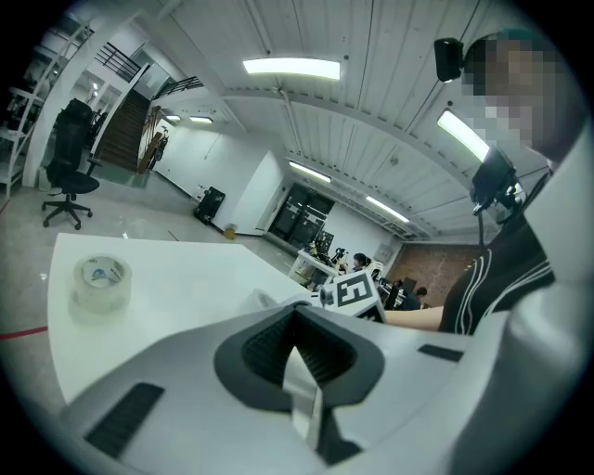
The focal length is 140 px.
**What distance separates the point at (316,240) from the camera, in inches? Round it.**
About 72 inches from the camera.

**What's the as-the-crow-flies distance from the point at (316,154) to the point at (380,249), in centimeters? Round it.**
I get 299 centimeters.

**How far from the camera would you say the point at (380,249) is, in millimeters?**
That's 3592 millimeters.

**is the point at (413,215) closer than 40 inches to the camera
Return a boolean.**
False

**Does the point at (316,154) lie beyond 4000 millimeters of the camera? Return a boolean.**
False

